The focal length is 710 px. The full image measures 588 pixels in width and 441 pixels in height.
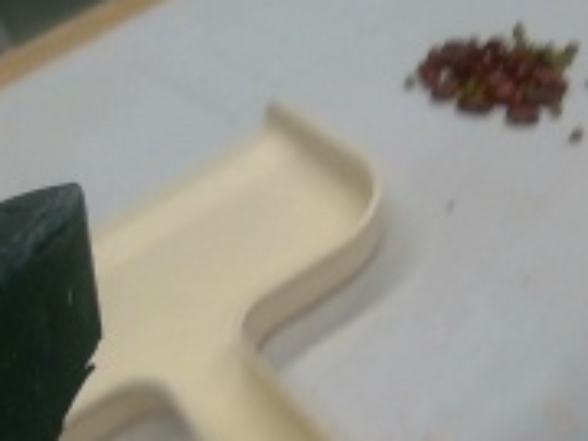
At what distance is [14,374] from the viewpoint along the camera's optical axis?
0.079m

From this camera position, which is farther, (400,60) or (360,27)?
(360,27)

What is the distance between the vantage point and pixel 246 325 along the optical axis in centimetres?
21.2

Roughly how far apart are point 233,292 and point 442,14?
193mm

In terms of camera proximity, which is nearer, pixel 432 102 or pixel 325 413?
pixel 325 413

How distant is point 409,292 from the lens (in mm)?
219

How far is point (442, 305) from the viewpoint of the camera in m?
0.212

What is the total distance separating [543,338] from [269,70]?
0.644 feet

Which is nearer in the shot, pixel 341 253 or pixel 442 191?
pixel 341 253

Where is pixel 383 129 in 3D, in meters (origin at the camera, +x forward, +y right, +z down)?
(0.287, 0.036, -0.036)

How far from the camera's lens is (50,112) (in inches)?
13.84

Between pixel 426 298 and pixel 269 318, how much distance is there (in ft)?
0.159

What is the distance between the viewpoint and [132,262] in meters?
0.255

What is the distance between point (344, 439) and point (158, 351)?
0.069 metres

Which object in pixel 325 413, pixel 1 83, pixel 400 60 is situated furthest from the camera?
pixel 1 83

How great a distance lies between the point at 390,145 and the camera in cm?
27.8

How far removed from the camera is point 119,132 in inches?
12.79

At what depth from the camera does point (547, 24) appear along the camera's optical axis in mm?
324

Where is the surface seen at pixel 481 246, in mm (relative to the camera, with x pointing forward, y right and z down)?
(228, 61, 9)

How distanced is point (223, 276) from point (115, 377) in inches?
1.94

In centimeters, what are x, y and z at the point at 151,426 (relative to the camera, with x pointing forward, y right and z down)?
(20.0, -4.0, 5.9)

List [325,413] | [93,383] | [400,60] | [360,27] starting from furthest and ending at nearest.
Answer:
[360,27] > [400,60] > [93,383] > [325,413]

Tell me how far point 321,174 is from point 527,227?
7.9 cm
